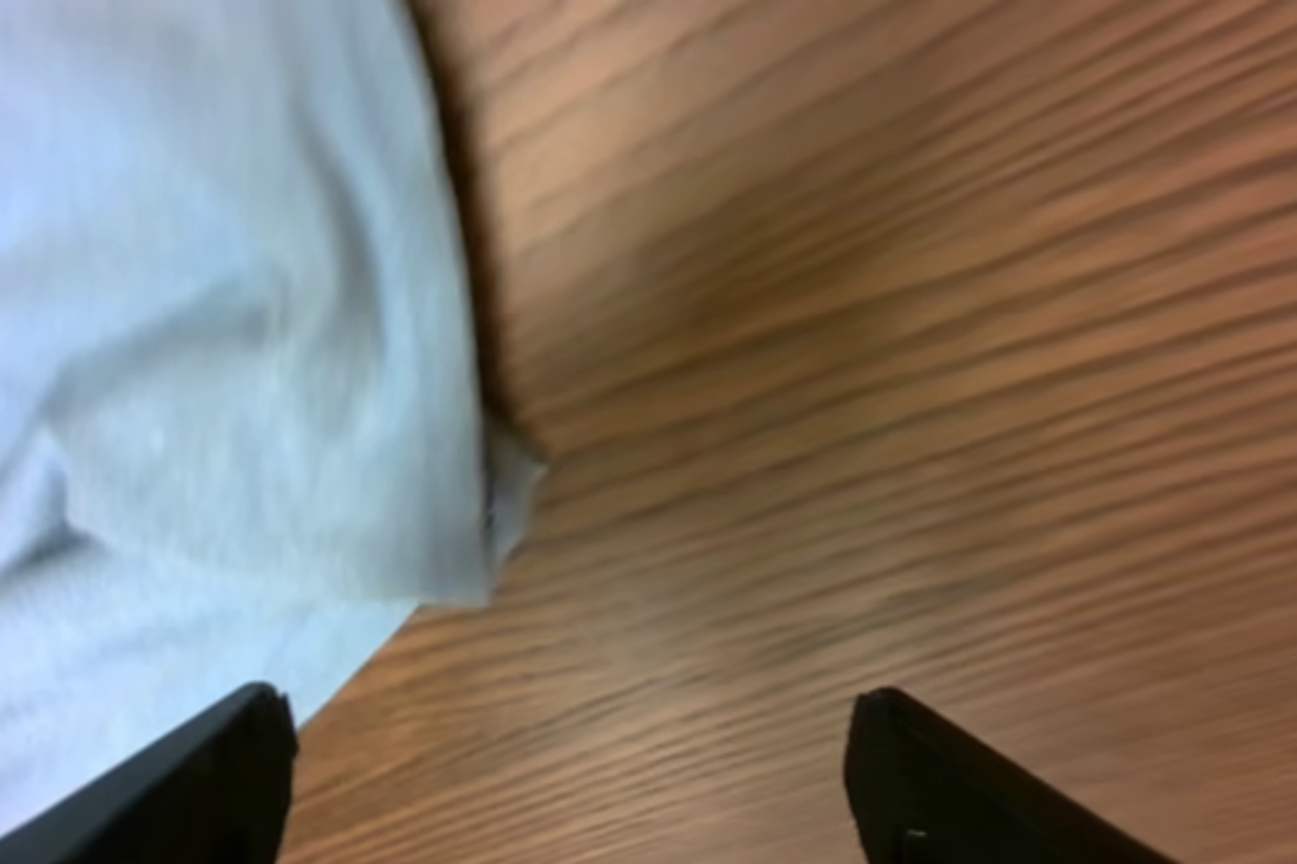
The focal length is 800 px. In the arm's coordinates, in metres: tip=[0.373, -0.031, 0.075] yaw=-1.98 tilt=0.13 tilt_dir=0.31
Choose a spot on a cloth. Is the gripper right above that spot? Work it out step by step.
Cloth: pixel (138, 419)
Spot straight below the gripper: (603, 471)
Gap right in the image ≈ -0.109 m
Gap up in the image ≈ 0.008 m
Image right, in the arm's axes = (cos(yaw), sin(yaw)) = (cos(-1.98), sin(-1.98)) = (-0.398, -0.917)
Image up, in the arm's axes = (-sin(yaw), cos(yaw)) = (0.917, -0.398)
Move = gap right · image right + gap up · image up = -0.109 · (-0.398, -0.917) + 0.008 · (0.917, -0.398) = (0.051, 0.097) m
Goal = tip + move = (0.373, -0.031) + (0.051, 0.097) = (0.424, 0.066) m
Length of the move = √(0.051² + 0.097²) = 0.110 m
Lined up (within 0.02 m)? 0.110 ≥ 0.02, so no
